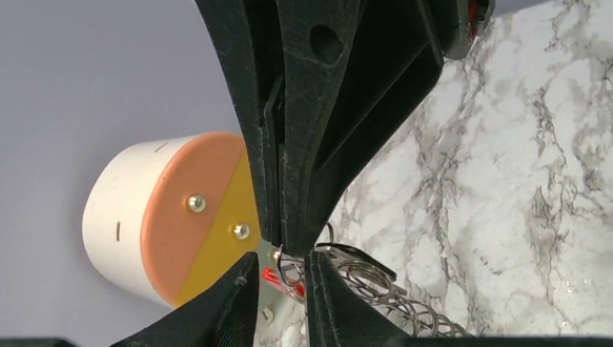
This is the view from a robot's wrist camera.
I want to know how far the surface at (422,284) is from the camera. 0.532 m
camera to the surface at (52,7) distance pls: 0.632 m
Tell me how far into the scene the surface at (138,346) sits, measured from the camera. 0.071 m
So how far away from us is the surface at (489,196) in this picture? 0.541 m
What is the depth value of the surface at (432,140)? 0.636 m
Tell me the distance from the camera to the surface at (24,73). 0.588 m
